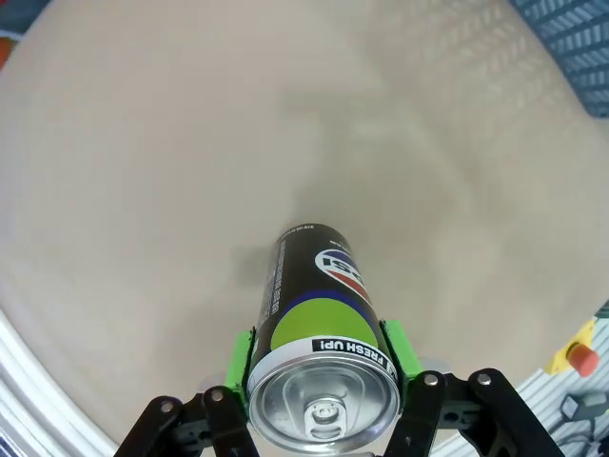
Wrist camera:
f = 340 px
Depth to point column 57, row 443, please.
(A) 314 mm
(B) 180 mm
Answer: A
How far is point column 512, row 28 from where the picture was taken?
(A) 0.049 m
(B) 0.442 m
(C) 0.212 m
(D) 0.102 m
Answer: C
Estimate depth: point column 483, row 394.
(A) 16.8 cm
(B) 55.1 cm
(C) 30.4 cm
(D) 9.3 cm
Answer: D
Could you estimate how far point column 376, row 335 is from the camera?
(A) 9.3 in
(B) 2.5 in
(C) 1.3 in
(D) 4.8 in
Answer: D
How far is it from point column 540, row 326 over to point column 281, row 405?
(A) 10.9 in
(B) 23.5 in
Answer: A
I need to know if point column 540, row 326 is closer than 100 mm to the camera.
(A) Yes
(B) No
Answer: B
